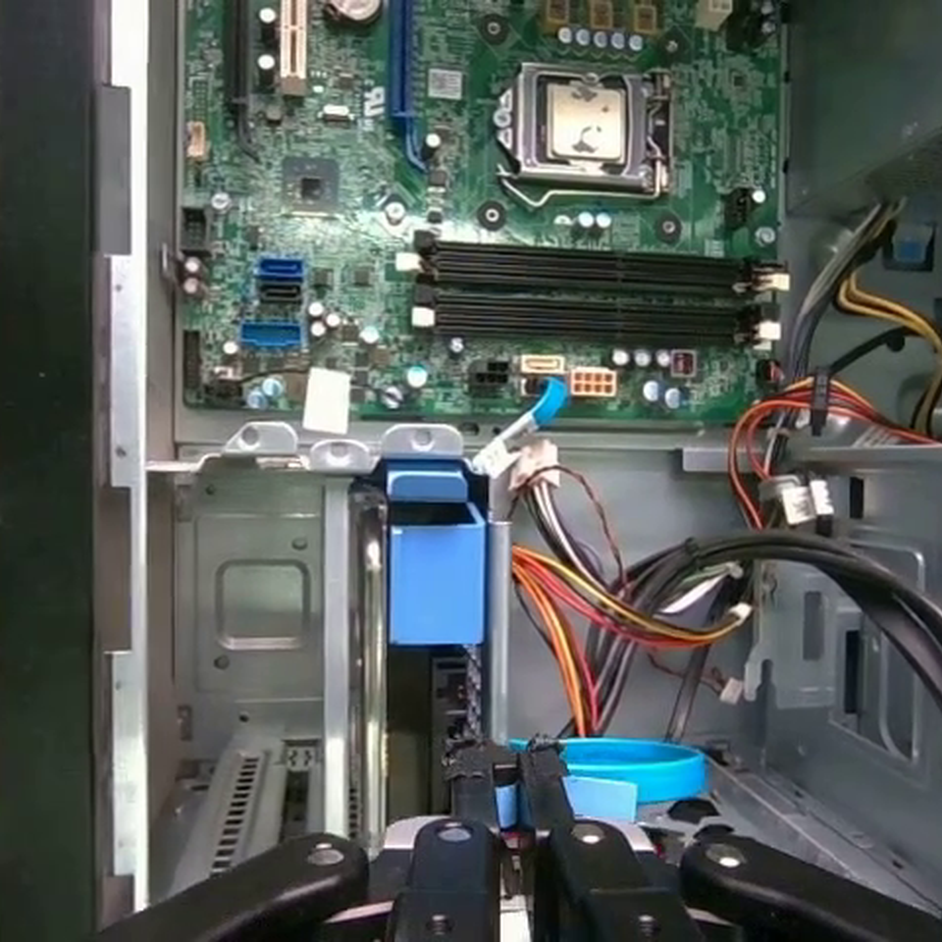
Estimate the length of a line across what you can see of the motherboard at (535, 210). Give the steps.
True span: about 24.8 cm
Edges: (181, 210), (776, 210)
Span in the image = 776 - 181 = 595 px
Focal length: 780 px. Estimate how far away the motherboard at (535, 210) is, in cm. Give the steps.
Depth = focal length * true span / span in the image = 780 * 24.8 / 595 = 32.5 cm
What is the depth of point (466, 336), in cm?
31.3
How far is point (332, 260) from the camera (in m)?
0.306
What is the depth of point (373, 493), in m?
0.175
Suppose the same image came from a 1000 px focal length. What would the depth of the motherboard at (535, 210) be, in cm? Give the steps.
Depth = focal length * true span / span in the image = 1000 * 24.8 / 595 = 41.7 cm
